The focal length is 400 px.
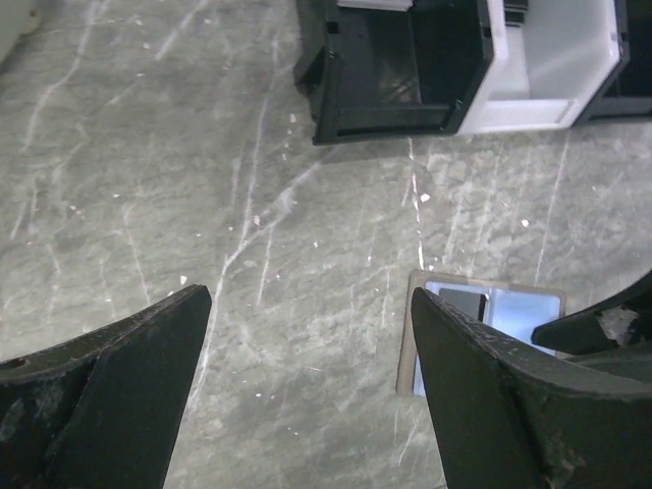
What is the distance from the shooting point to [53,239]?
0.835 feet

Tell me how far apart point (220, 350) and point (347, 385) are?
4.17 inches

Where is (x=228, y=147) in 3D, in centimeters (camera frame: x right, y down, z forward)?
(-7.0, -7.3, 28.9)

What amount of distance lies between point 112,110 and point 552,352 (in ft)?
1.26

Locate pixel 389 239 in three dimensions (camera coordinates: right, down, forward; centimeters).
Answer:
(5.4, -0.6, 33.2)

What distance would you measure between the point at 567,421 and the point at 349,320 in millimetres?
263

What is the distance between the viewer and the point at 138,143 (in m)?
0.27

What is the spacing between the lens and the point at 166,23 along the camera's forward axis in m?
0.28

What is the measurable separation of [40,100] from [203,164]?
10.6 centimetres

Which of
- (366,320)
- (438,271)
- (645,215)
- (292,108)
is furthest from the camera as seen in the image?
(645,215)

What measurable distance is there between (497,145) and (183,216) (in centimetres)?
28.2

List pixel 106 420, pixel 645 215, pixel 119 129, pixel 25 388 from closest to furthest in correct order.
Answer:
pixel 25 388
pixel 106 420
pixel 119 129
pixel 645 215

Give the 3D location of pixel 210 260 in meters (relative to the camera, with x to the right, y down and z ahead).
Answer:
(-0.082, 0.009, 0.286)

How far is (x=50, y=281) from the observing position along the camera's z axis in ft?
0.83

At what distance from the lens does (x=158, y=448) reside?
11.3 centimetres

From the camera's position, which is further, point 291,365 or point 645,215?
point 645,215

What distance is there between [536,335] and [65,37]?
0.40 metres

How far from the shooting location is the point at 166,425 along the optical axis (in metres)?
0.12

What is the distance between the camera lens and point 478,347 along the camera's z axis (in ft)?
0.31

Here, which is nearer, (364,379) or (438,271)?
(364,379)

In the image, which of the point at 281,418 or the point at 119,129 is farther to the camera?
the point at 281,418

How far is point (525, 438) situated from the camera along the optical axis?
0.07m

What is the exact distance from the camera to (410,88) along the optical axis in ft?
1.10
